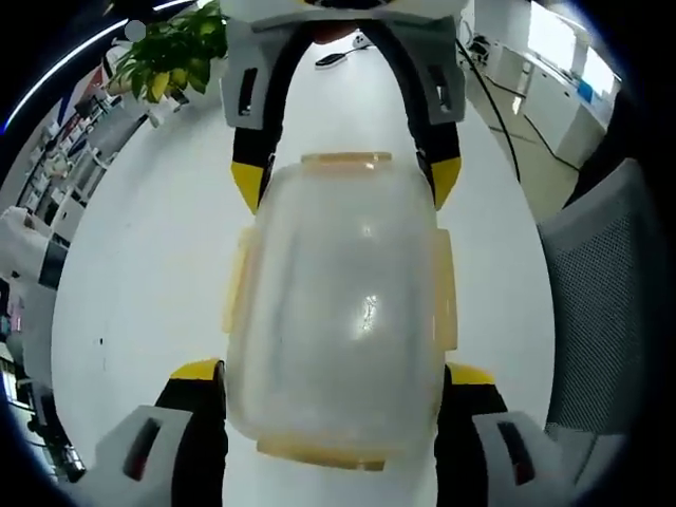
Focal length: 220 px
(1) What is the depth value of the spot at (202,381)?
Solution: approx. 3 inches
(2) The spot at (525,262) further away than the spot at (315,77)? Yes or no?
Solution: no
(3) For this image, is the camera closer to the spot at (286,146) or not, when compared with the spot at (217,306)? Yes or no?
Solution: no
